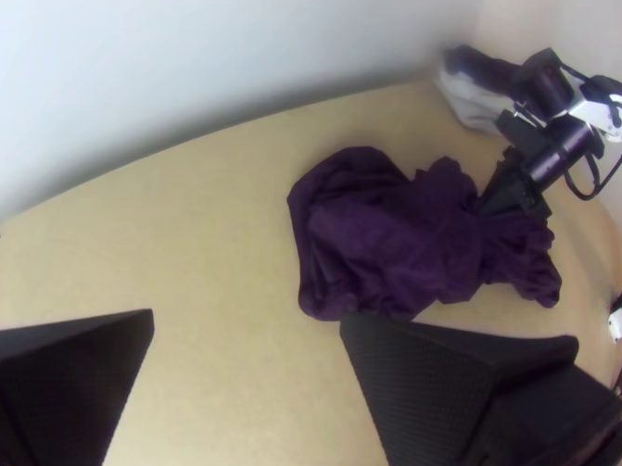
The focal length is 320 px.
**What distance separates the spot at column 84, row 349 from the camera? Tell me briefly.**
Close to 5.6 cm.

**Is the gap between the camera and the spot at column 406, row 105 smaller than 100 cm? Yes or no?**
yes

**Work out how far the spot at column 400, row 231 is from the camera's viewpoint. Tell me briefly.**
34.5 cm from the camera.

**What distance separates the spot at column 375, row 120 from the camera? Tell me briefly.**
55.4 cm from the camera.

